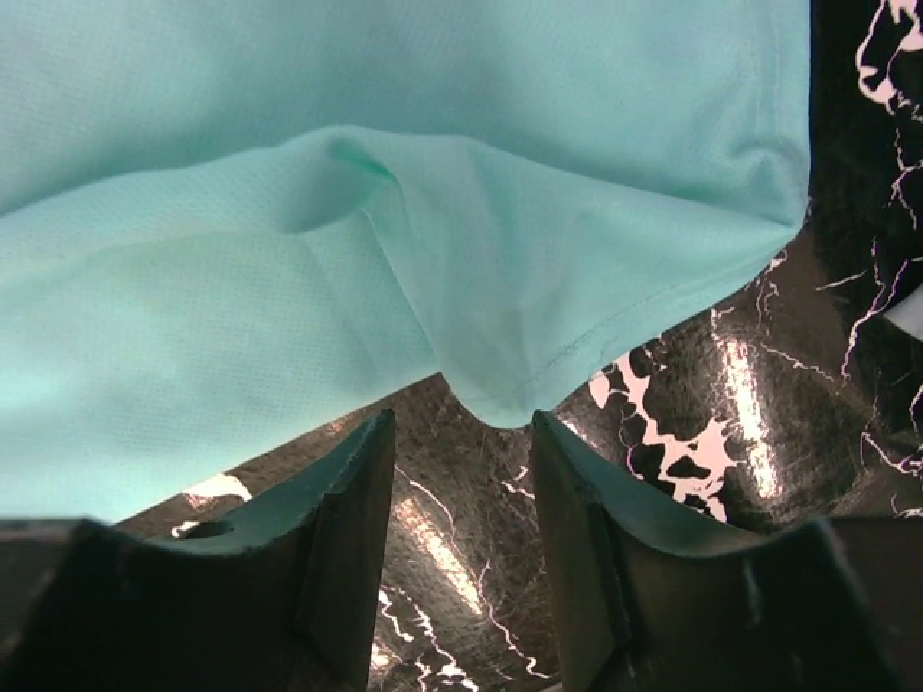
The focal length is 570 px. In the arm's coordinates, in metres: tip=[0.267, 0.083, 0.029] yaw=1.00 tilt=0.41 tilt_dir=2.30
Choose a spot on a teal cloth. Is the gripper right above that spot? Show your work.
Teal cloth: pixel (283, 209)
Spot straight below the gripper: (457, 409)
Error right in the picture ≈ -0.035 m
Error up in the picture ≈ 0.060 m
Picture right, in the arm's axes = (cos(yaw), sin(yaw)) = (cos(1.00), sin(1.00)) = (0.540, 0.841)
Picture up, in the arm's axes = (-sin(yaw), cos(yaw)) = (-0.841, 0.540)
Move = error right × picture right + error up × picture up = -0.035 × (0.540, 0.841) + 0.060 × (-0.841, 0.540) = (-0.069, 0.003) m
New position = tip + move = (0.267, 0.083) + (-0.069, 0.003) = (0.198, 0.086) m
Distance to move = √((-0.069)² + 0.003²) = 0.069 m
Lined up (within 0.02 m)? 0.069 ≥ 0.02, so no
